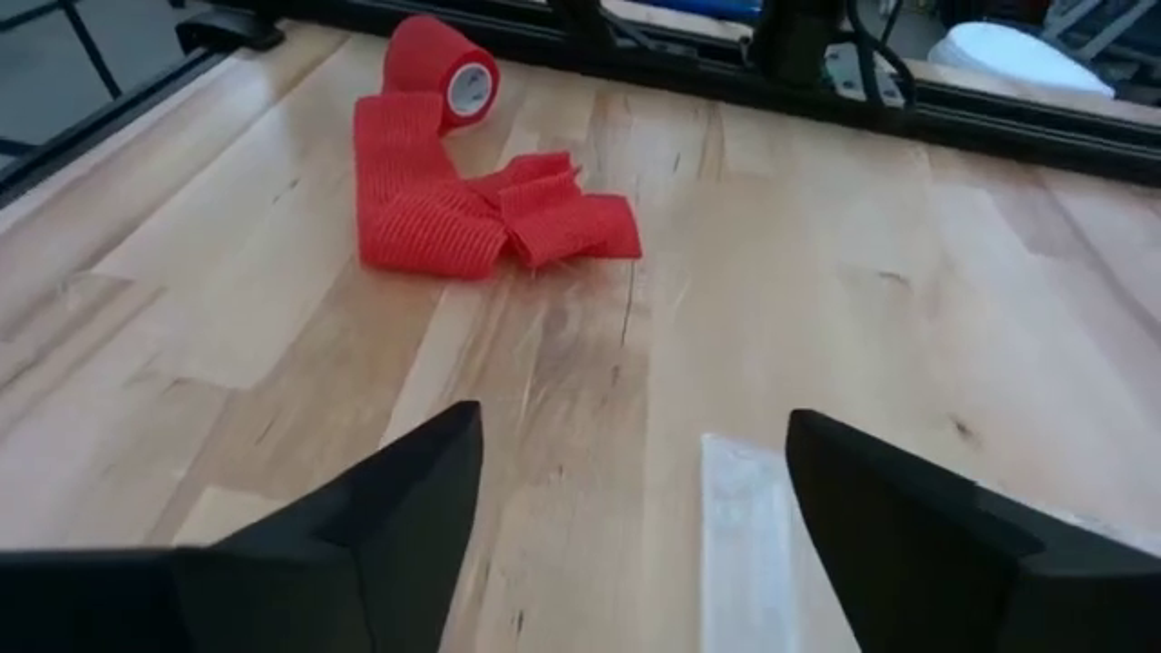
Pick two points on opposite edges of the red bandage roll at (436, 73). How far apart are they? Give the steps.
True size ~ 6.1 cm
Opposite edges: (391, 42), (487, 108)
Apparent size = sqrt((487 - 391)**2 + (108 - 42)**2) = 116 px
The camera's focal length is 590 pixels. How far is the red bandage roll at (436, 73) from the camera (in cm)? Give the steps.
Depth = focal length * true size / apparent size = 590 * 6.1 / 116 = 31.0 cm
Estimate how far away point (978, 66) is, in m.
1.36
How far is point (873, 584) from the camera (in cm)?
8.1
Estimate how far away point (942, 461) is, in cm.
21.7
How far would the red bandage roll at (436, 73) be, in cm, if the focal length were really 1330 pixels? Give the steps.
Depth = focal length * true size / apparent size = 1330 * 6.1 / 116 = 69.9 cm
